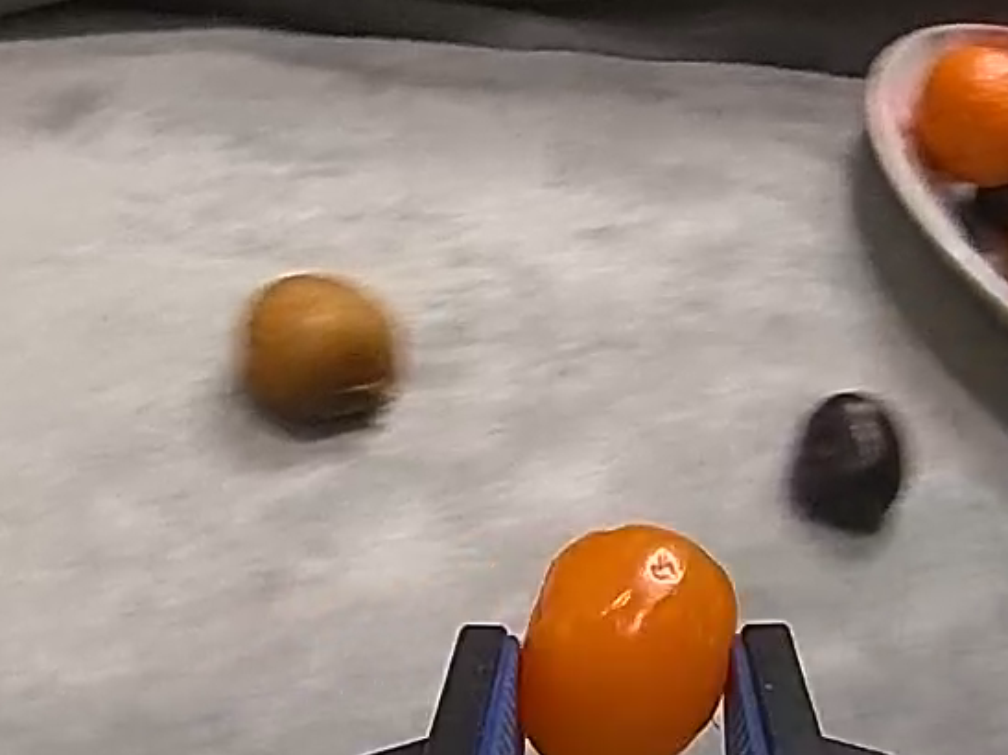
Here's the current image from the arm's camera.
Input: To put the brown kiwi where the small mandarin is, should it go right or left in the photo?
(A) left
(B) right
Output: B
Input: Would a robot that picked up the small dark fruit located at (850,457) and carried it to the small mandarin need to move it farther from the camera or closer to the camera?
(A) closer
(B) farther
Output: A
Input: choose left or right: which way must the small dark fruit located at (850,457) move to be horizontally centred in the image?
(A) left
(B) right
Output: A
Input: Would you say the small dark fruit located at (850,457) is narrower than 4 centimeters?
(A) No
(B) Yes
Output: B
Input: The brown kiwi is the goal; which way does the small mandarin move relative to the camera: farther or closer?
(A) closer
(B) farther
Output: B
